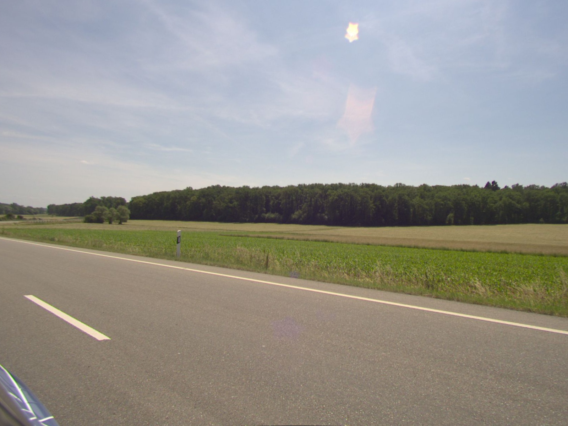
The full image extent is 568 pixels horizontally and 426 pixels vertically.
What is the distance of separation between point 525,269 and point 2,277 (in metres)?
26.0

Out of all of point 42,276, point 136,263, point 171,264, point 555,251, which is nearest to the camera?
point 42,276

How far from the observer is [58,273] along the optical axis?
10.1m

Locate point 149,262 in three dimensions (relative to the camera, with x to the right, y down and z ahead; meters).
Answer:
(-4.61, 1.65, 12.46)

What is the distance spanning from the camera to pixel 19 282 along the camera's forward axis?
8579mm

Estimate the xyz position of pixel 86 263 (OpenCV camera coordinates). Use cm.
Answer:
(-680, 167, 1258)

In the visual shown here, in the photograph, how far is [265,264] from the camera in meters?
12.0

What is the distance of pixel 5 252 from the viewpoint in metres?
17.3

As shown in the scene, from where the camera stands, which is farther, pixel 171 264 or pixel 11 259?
pixel 11 259

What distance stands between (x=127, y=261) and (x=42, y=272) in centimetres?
290

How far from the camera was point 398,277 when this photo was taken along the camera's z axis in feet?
57.2

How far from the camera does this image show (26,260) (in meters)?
13.8

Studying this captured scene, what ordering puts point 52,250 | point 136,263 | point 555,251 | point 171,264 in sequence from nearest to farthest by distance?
1. point 171,264
2. point 136,263
3. point 52,250
4. point 555,251

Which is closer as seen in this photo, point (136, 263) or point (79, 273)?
point (79, 273)

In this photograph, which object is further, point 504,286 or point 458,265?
point 458,265

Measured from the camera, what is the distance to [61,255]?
1553cm

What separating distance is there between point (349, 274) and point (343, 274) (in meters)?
0.46

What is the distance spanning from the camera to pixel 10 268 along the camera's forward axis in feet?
37.1

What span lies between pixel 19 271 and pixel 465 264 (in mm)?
25665

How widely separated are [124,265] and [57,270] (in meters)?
1.79

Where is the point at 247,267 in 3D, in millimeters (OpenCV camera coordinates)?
(-1222, 1804, 12360)

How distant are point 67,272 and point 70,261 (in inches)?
129

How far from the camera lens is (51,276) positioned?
9580 millimetres
